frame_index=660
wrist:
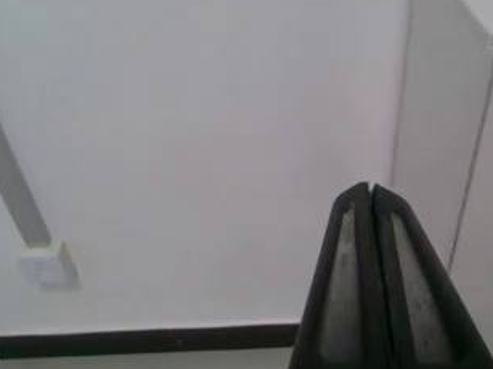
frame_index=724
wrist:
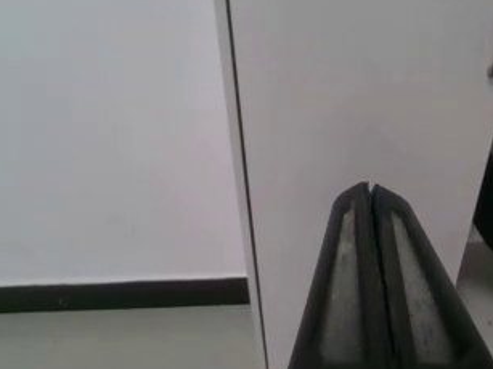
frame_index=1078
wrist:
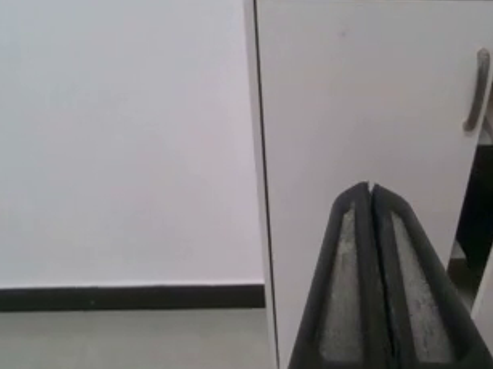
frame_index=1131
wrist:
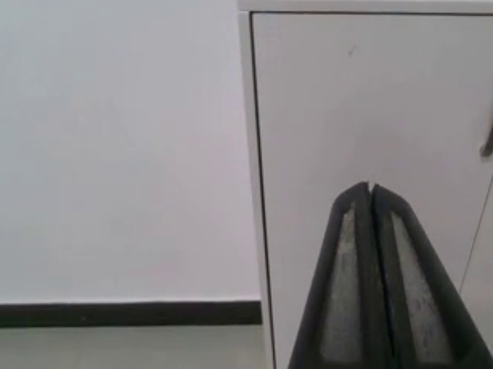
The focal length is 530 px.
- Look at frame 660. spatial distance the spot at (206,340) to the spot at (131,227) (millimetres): 301
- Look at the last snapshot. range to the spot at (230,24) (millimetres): 695
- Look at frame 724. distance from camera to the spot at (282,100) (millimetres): 439
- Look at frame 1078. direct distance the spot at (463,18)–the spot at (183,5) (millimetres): 409
